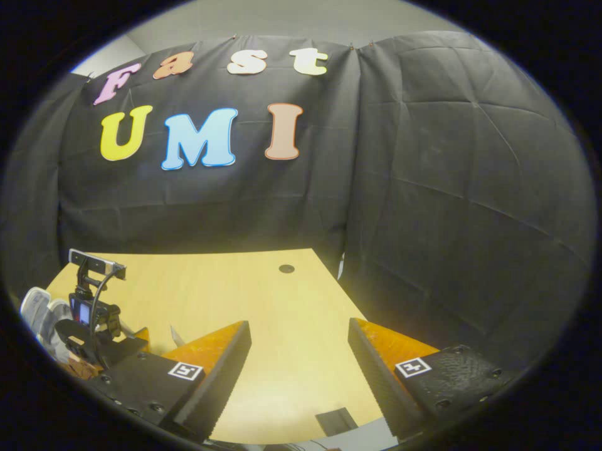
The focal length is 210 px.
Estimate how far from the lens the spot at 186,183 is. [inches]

27.9

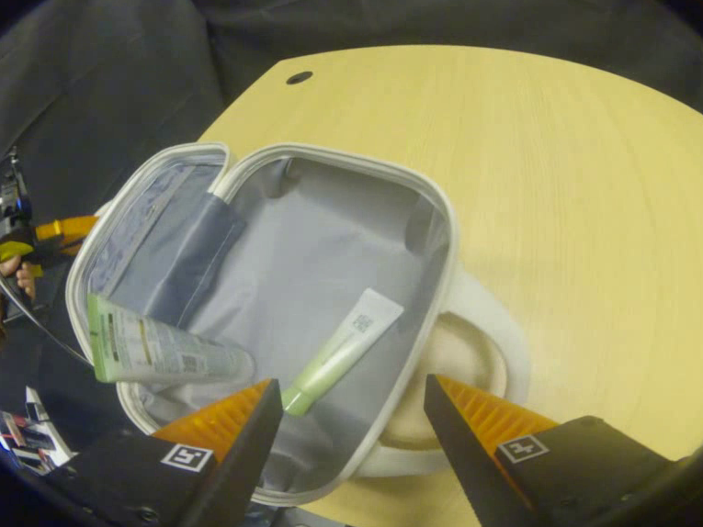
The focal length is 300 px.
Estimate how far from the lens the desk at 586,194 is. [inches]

9.2

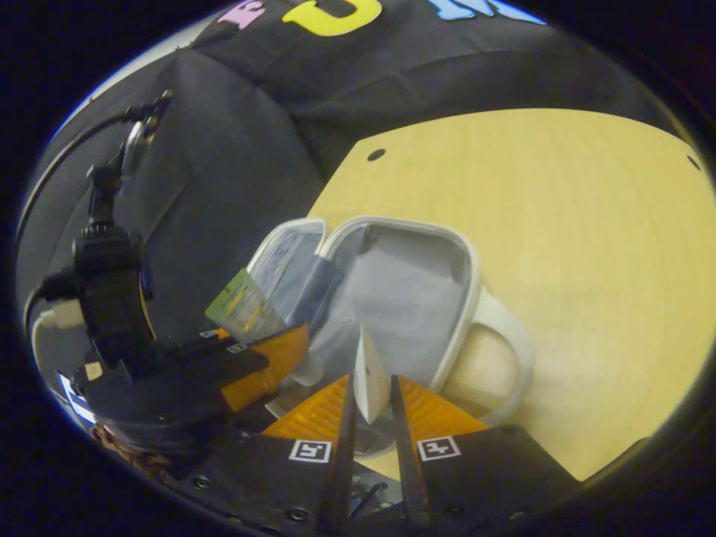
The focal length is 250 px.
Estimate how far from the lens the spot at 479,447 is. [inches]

2.1

